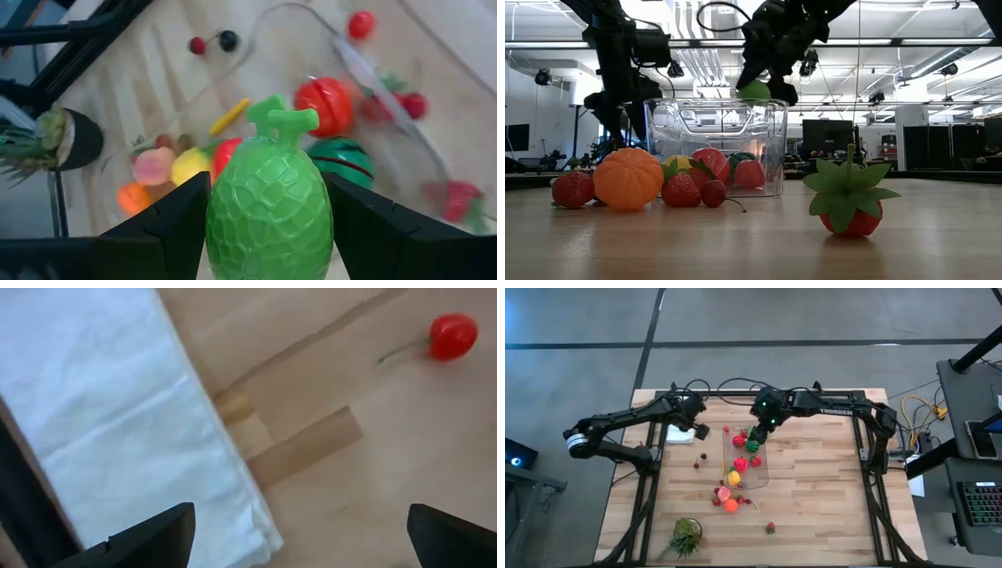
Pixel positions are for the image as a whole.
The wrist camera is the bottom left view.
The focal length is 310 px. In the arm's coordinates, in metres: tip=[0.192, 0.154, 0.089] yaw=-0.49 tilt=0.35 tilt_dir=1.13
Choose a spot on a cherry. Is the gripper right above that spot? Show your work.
Cherry: pixel (453, 336)
Going straight down, the gripper lands at: (293, 492)
Error right in the picture ~ 0.090 m
Error up in the picture ~ 0.089 m
Picture right, in the arm's axes = (cos(yaw), sin(yaw)) = (cos(-0.49), sin(-0.49)) = (0.882, -0.471)
Picture up, in the arm's axes = (-sin(yaw), cos(yaw)) = (0.471, 0.882)
Move = error right * picture right + error up * picture up = 0.090 * (0.882, -0.471) + 0.089 * (0.471, 0.882) = (0.121, 0.036) m
Target = tip + move = (0.192, 0.154) + (0.121, 0.036) = (0.313, 0.190) m
Distance to move = sqrt(0.121**2 + 0.036**2) = 0.126 m
Lined up (within 0.02 m)? 0.126 >= 0.02, so no
